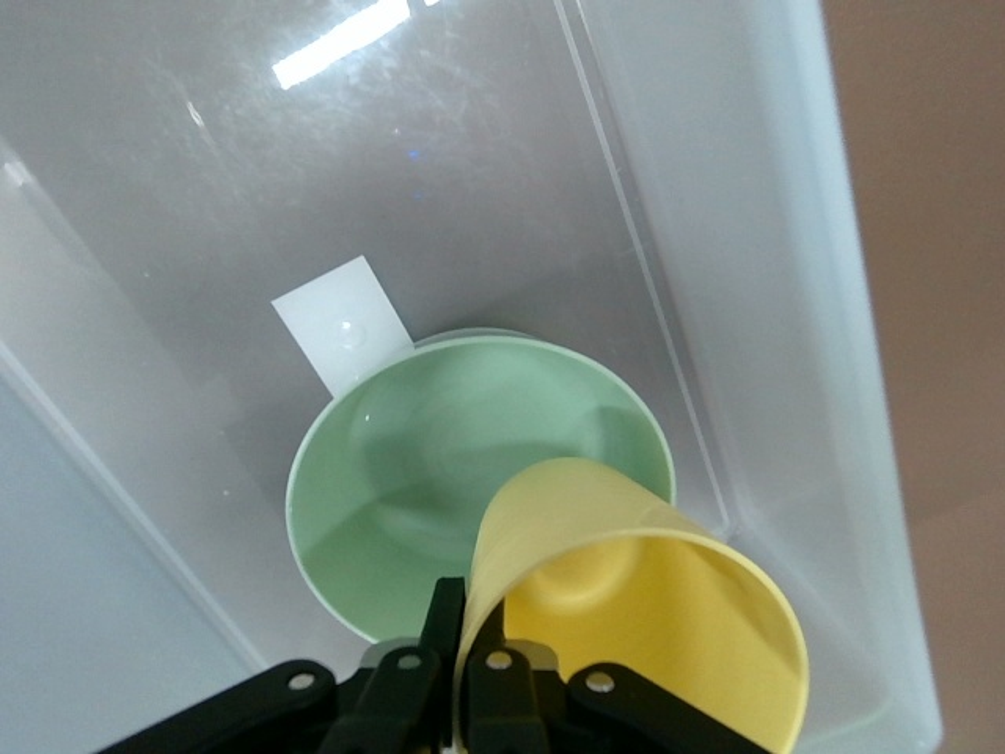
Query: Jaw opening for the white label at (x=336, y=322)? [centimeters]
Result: 3.5cm
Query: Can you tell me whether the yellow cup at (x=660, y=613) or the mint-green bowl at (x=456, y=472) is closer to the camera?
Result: the yellow cup
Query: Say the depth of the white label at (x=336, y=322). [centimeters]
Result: 20.8cm
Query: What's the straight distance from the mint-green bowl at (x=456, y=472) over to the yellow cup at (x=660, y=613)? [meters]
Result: 0.089m
